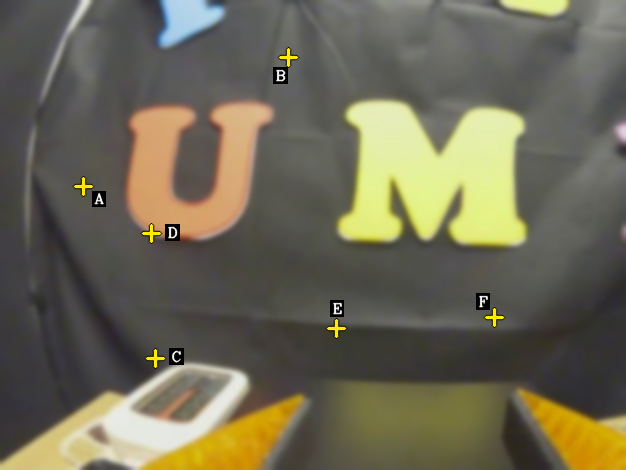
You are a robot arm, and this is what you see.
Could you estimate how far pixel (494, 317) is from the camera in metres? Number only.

0.613

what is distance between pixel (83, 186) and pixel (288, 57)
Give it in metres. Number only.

0.529

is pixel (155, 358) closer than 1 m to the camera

yes

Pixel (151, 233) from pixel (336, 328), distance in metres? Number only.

0.412

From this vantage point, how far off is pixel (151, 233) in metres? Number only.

0.731

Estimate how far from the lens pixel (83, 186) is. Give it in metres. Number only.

0.751

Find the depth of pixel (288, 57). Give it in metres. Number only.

0.743

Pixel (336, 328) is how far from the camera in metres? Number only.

0.662

